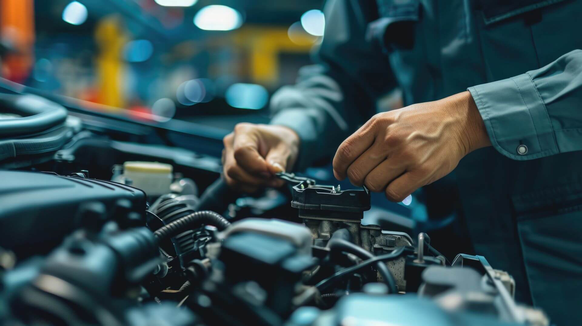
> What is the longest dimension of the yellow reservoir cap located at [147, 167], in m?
It comes to about 0.063 m.
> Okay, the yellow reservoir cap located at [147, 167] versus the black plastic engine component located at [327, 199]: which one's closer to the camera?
It looks like the black plastic engine component is nearer.
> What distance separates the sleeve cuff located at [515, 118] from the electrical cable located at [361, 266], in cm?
It comes to 27.0 cm.
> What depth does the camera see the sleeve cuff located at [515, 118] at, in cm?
That's 57.1 cm.
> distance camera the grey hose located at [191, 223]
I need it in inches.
Approximately 20.3 in.
